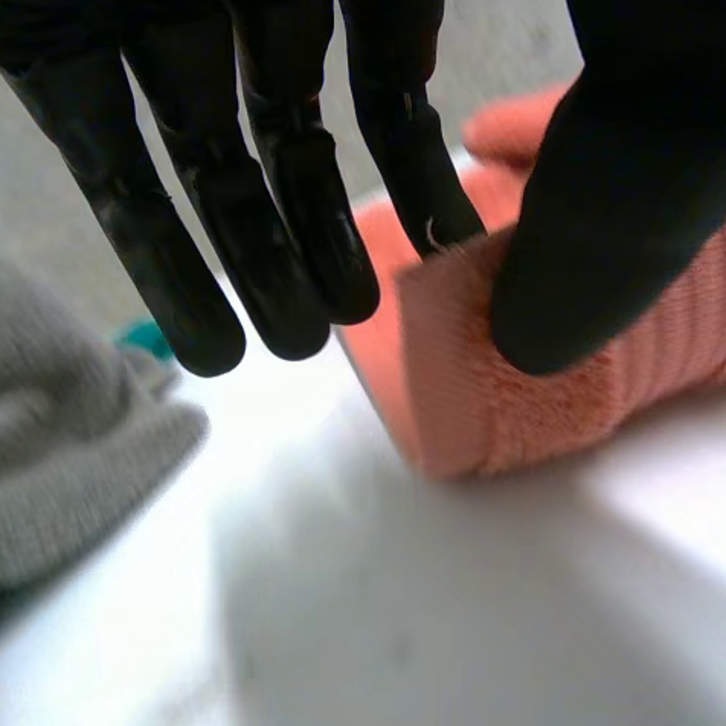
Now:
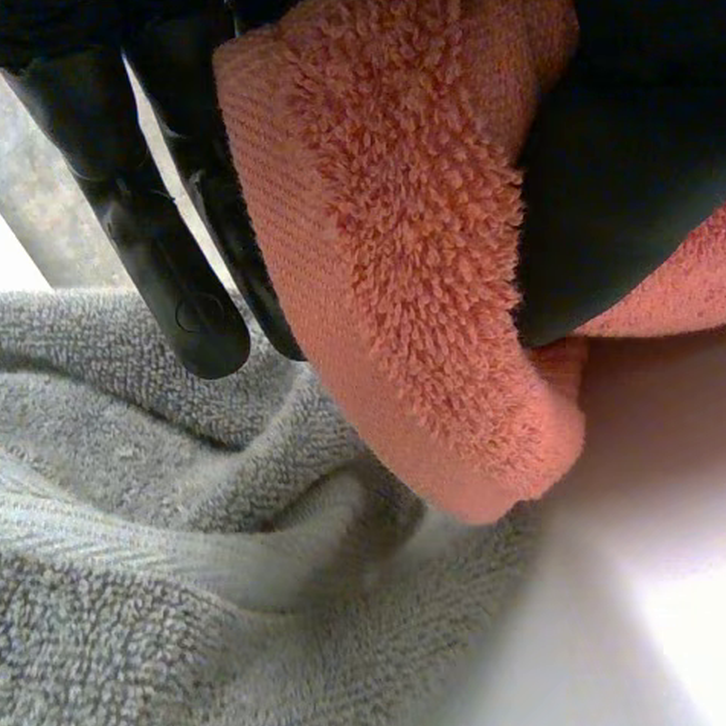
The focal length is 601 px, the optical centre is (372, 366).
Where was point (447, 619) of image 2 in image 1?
[86, 490]
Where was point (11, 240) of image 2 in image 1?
out of view
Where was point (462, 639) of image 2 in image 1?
[97, 503]
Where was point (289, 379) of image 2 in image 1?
out of view
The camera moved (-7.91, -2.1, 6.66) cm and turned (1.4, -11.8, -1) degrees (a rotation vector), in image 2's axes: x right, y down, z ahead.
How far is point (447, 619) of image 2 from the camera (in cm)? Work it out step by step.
In image 1: (86, 490)
Lens distortion: small
Corrected for the turn = (86, 490) rotated by (-1.4, 11.8, 1) degrees = (223, 492)
Shift in x = 223 − 447 = -224 px
Pixels from centre = 223 − 372 = -149 px
Depth = (focal length × move right − pixels from centre × move ahead) / shift = (601 × (-7.91) − (-149) × 6.66) / (-224) = (-4753.91 − (-992.34)) / (-224) = -3761.57 / (-224) = 16.8 cm
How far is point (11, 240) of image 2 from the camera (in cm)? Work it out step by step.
In image 1: out of view, so can't triangulate
Depth ≈ 58.5 cm
